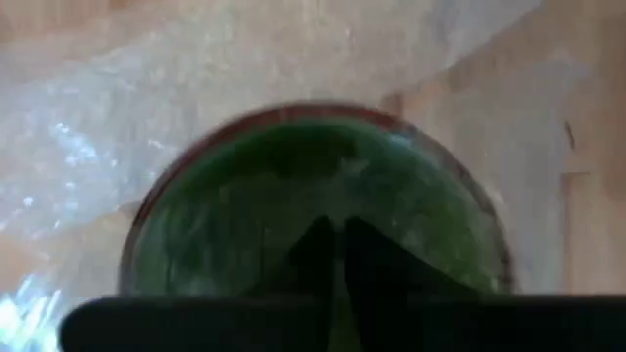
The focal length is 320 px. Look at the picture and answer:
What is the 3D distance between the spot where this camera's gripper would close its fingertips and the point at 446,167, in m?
0.088

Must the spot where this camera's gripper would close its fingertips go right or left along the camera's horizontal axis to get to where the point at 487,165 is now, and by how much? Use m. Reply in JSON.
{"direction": "right", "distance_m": 0.084}

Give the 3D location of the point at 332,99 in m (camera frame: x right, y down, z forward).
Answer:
(0.010, -0.042, 0.170)

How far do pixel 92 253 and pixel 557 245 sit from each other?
25.2 centimetres

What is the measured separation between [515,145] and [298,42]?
0.424 feet

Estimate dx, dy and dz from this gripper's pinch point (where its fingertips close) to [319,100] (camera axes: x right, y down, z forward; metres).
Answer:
(-0.007, -0.060, 0.061)

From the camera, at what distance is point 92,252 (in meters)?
0.172

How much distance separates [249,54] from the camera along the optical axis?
0.170 metres

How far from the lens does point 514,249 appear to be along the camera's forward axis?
171 millimetres

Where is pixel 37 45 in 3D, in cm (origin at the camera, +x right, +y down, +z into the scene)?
(-14.9, -7.1, 17.0)

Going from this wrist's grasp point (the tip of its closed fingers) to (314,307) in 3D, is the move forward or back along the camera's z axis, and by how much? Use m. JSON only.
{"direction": "back", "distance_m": 0.075}

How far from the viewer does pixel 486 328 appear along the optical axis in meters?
0.036

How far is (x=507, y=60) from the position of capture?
6.68 inches

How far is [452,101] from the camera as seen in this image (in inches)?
6.69

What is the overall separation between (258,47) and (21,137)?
13.8 cm

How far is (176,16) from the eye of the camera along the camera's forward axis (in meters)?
0.170

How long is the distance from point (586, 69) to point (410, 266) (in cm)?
17.9

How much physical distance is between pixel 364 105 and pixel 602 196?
5.41 inches

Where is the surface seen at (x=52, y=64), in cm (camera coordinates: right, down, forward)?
(-14.1, -6.1, 17.0)

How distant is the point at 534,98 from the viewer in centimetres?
17.0

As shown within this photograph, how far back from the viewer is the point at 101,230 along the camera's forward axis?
0.562 ft

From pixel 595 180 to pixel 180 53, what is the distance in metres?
0.234
